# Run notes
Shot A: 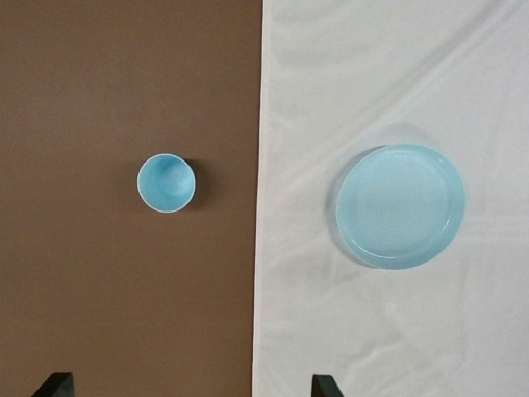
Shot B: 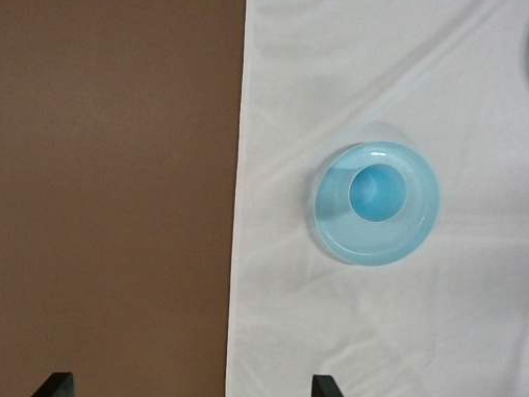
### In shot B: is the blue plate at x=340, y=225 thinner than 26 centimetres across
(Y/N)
Y

